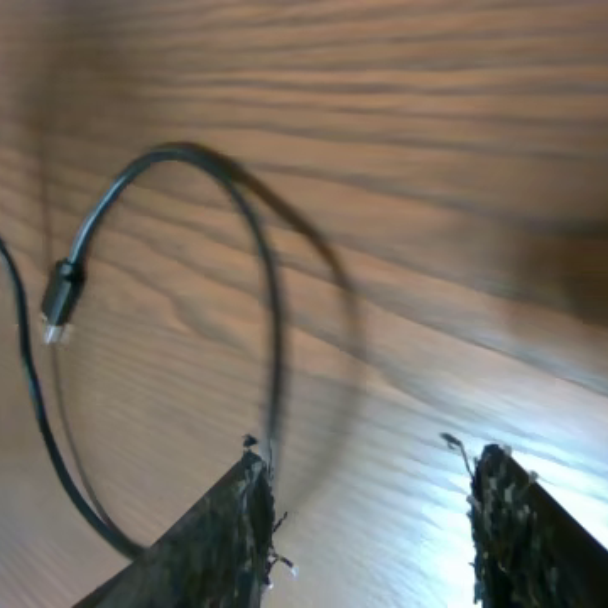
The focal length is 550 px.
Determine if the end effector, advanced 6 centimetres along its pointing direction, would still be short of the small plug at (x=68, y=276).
yes
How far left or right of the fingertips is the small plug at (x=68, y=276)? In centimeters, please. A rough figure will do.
left: 13 centimetres
